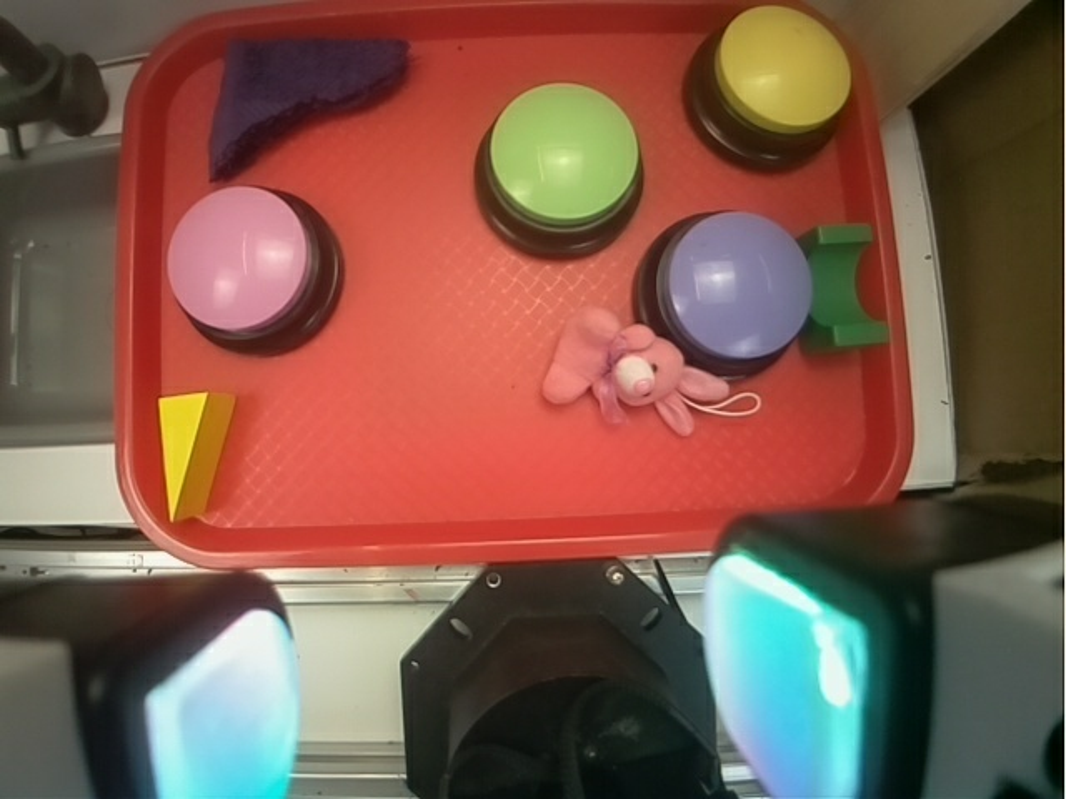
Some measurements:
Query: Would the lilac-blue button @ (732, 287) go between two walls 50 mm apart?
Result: Nope.
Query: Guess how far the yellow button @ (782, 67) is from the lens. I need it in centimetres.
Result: 26.2
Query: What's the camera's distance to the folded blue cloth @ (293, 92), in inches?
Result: 11.2
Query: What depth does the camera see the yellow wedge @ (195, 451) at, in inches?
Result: 10.3
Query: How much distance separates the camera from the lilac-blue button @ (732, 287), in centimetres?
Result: 25.5
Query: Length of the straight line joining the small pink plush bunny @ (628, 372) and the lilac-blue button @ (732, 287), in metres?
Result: 0.064
